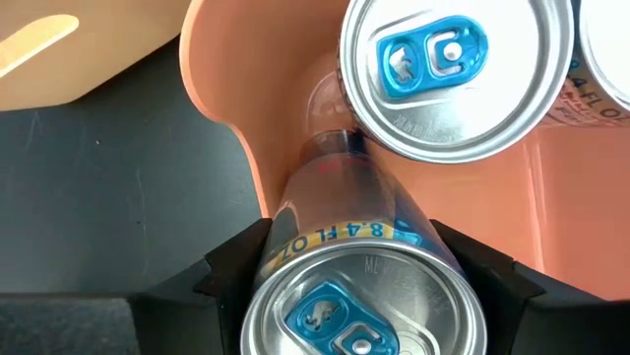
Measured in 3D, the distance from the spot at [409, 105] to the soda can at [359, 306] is 1.9 inches.
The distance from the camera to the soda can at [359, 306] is 2.5 inches.
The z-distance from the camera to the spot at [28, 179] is 9.2 inches.
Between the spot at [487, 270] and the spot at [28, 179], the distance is 11.9 inches.
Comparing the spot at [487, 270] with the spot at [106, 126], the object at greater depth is the spot at [106, 126].
